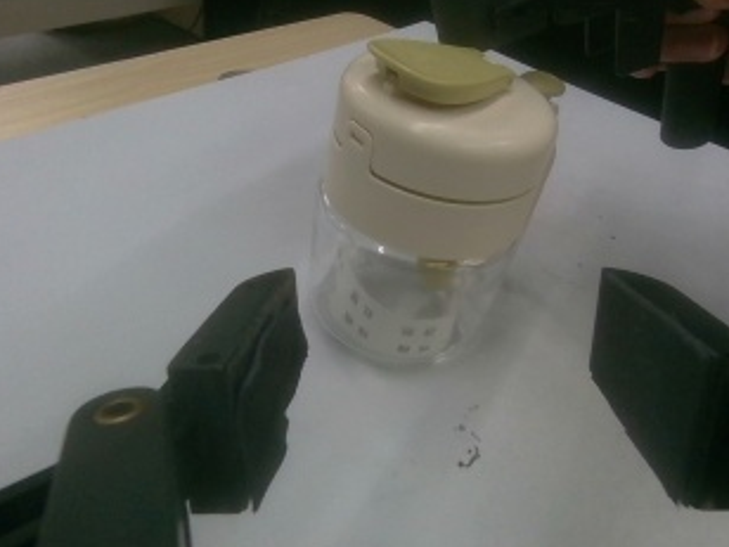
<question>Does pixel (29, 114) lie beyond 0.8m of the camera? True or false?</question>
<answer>false</answer>
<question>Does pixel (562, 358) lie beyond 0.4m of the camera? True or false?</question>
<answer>false</answer>
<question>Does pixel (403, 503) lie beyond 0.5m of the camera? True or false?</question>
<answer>false</answer>
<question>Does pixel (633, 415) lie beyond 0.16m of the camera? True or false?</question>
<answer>false</answer>
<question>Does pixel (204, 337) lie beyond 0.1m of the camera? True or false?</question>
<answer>false</answer>
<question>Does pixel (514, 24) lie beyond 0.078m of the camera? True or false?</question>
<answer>true</answer>
